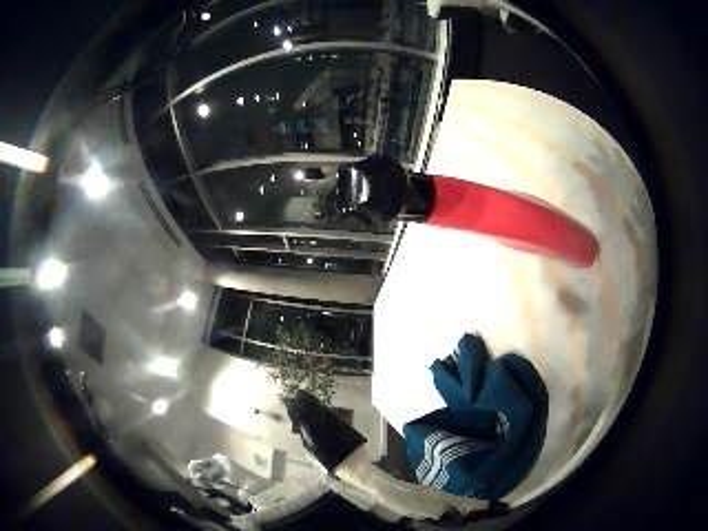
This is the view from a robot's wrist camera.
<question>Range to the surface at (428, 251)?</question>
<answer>Roughly 0.564 meters.</answer>
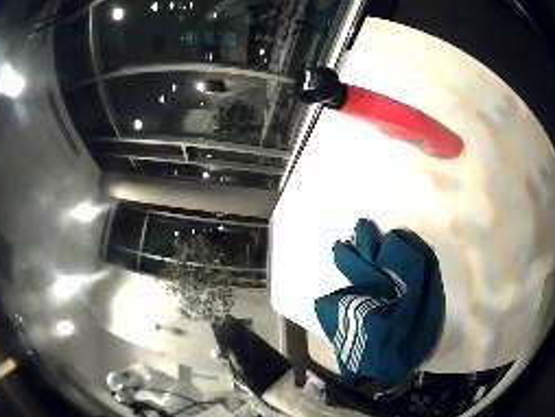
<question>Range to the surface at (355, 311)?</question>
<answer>Roughly 0.239 meters.</answer>
